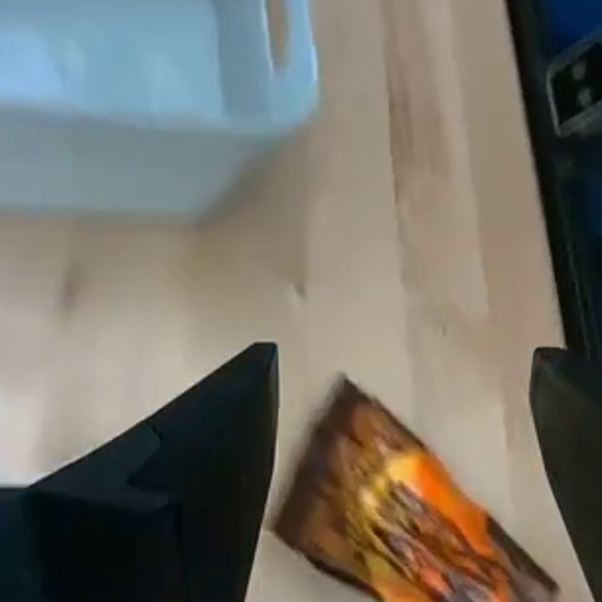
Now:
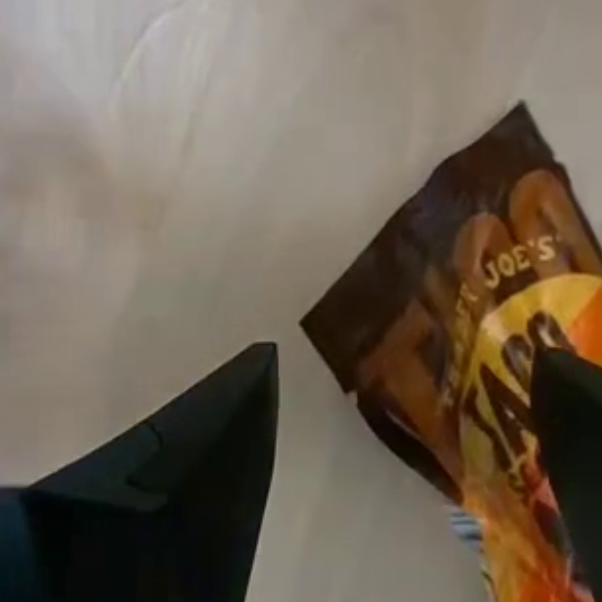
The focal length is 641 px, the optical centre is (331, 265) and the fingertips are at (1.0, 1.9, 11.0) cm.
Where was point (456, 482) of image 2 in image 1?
[374, 588]
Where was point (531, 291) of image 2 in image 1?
[383, 473]
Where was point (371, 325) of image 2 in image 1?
[300, 519]
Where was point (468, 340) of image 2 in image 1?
[355, 510]
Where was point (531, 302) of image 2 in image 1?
[386, 479]
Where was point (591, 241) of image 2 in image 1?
[407, 434]
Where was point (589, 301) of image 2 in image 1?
[418, 467]
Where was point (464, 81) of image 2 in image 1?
[308, 373]
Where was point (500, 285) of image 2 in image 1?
[364, 476]
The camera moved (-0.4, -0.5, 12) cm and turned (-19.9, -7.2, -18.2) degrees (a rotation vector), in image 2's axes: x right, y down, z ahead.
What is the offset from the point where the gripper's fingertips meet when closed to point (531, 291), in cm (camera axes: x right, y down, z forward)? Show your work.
Match in image 1: (383, 473)
Lens distortion: small
Corrected for the turn = (383, 473) rotated by (19.9, 7.2, 18.2) degrees = (429, 266)
Disparity in x = 429 − 531 = -102 px
Pixels from centre = 429 − 331 = 98 px
Depth = (focal length × move right − pixels from centre × move ahead) / disparity = (641 × (-0.4) − 98 × 12) / (-102) = (-256.4 − 1176) / (-102) = -1432.4 / (-102) = 14.0 cm
Right of the camera = (x − centre x) × depth / focal length = (531 − 331) × 14.0 / 641 = 4.4 cm
Down from the camera = (y − centre y) × depth / focal length = (291 − 265) × 14.0 / 641 = 0.6 cm
Offset = (right, down, depth) − fingertips = (4.4, 0.6, 14.0) − (1.0, 1.9, 11.0) = (3.4, -1.3, 3.0) cm
Between the fingers? no
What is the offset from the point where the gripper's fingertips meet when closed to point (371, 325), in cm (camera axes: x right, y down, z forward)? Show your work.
Match in image 1: (300, 519)
Lens distortion: too large to triangulate
Depth by eye ≈ 12.8 cm
Right of the camera = (x − centre x) × depth / focal length = (371 − 331) × 12.8 / 641 = 0.8 cm
Down from the camera = (y − centre y) × depth / focal length = (325 − 265) × 12.8 / 641 = 1.2 cm
Offset = (right, down, depth) − fingertips = (0.8, 1.2, 12.8) − (1.0, 1.9, 11.0) = (-0.2, -0.7, 1.8) cm
Between the fingers? no
